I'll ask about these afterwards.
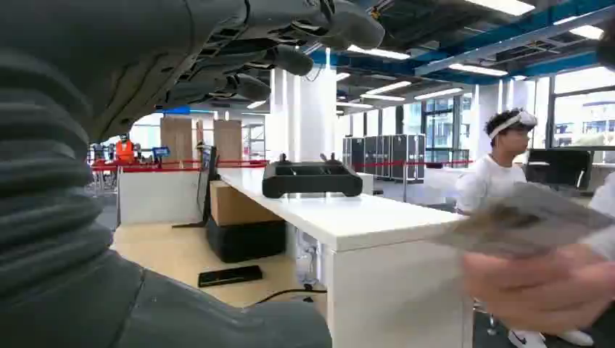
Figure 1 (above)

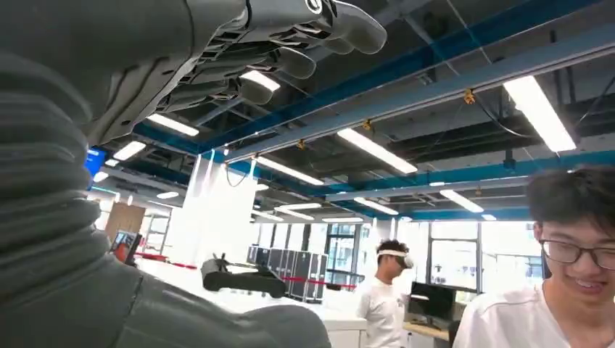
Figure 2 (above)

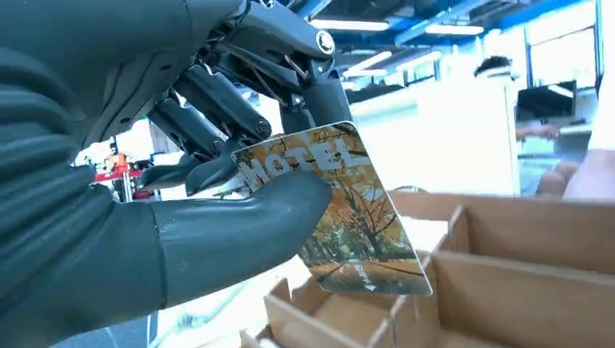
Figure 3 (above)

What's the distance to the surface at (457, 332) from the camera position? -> 0.19m
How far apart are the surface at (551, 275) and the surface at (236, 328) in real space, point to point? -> 0.29m
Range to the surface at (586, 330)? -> 0.14m
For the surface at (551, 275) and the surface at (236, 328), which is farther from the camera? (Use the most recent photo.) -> The surface at (236, 328)
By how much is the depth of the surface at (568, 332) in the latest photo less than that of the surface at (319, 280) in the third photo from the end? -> 0.55m
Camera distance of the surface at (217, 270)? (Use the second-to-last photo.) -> 0.63m
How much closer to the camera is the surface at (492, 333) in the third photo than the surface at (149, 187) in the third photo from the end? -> 1.11m
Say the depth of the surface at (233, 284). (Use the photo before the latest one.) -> 0.63m
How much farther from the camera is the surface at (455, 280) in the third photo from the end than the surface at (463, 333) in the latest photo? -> 0.15m
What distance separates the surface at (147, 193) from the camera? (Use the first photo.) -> 1.28m
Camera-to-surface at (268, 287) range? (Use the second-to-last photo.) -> 0.65m
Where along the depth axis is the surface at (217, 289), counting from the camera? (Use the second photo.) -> 0.61m
